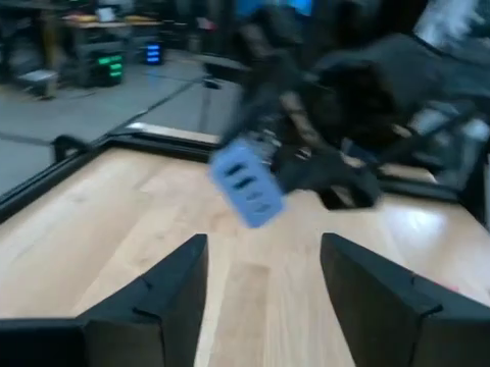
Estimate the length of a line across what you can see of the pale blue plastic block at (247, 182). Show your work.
True size ≈ 2.8 cm
Opposite edges: (227, 198), (266, 169)
Size in pixels = √((266 − 227)² + (198 − 169)²) = 49 px
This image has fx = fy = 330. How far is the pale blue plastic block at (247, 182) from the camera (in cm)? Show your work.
Distance = focal length × true size / size in pixels = 330 × 2.8 / 49 = 18.9 cm
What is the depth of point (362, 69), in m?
0.229
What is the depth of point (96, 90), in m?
4.285
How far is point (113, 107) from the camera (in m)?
3.766
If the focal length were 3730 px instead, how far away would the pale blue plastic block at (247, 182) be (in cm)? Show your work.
Distance = focal length × true size / size in pixels = 3730 × 2.8 / 49 = 213.1 cm
